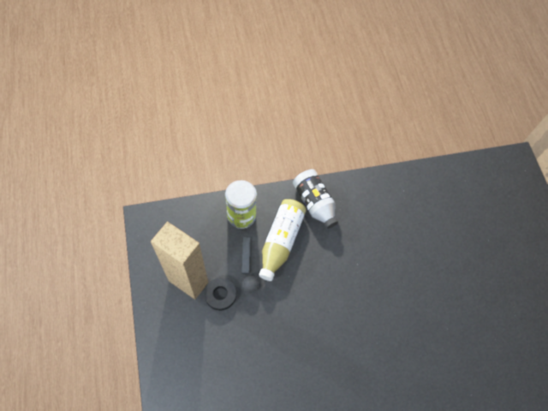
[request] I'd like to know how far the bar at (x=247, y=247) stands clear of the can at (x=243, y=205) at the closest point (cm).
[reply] approximately 2.4cm
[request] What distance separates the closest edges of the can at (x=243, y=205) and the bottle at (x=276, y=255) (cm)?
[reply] approximately 4.6cm
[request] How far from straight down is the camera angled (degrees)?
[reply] approximately 25 deg
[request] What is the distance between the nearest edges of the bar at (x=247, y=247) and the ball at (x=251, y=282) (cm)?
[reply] approximately 1.3cm
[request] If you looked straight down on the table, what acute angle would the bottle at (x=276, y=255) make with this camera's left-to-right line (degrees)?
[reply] approximately 69 deg
